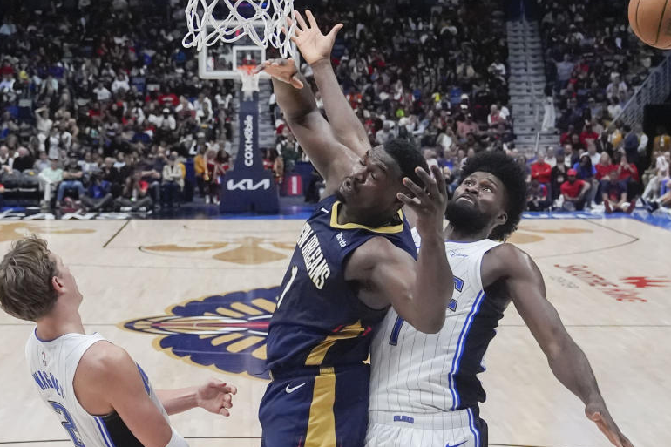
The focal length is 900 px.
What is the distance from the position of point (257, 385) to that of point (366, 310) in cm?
301

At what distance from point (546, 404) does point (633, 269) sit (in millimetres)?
5075

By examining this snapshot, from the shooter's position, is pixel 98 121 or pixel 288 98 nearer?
pixel 288 98

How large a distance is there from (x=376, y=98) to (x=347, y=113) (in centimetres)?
1881

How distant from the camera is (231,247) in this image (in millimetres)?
11105

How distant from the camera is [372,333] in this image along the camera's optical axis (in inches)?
103

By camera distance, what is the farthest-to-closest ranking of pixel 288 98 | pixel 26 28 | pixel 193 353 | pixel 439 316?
pixel 26 28, pixel 193 353, pixel 288 98, pixel 439 316

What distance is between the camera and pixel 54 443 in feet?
14.7

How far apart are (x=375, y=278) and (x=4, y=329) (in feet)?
17.2

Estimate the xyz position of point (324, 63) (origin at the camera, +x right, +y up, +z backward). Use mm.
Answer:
(-39, 581, -3266)

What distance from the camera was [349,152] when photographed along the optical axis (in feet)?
9.83

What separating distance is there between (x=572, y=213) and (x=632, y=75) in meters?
8.23

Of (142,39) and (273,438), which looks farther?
(142,39)

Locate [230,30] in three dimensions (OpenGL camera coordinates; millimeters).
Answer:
(-584, 1072, -5033)

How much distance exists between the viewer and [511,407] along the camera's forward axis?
4.98m

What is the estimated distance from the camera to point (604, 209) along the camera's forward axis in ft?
51.9

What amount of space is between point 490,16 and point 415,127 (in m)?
6.23

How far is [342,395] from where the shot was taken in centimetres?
247

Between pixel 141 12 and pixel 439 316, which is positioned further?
pixel 141 12

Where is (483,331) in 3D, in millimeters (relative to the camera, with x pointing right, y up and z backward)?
(426, -312, -2588)

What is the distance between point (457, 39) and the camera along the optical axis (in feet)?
78.4

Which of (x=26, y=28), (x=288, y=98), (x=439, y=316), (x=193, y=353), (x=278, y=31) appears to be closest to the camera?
(x=439, y=316)

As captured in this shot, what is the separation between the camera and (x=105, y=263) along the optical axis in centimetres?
993
